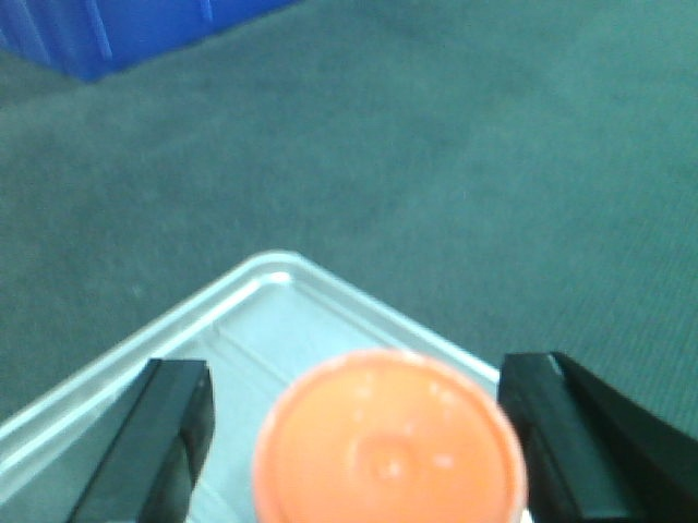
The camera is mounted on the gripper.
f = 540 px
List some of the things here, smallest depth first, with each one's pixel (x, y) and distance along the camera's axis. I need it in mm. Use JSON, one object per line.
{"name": "silver metal tray", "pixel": [275, 316], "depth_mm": 216}
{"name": "blue plastic bin", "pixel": [86, 39], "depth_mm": 391}

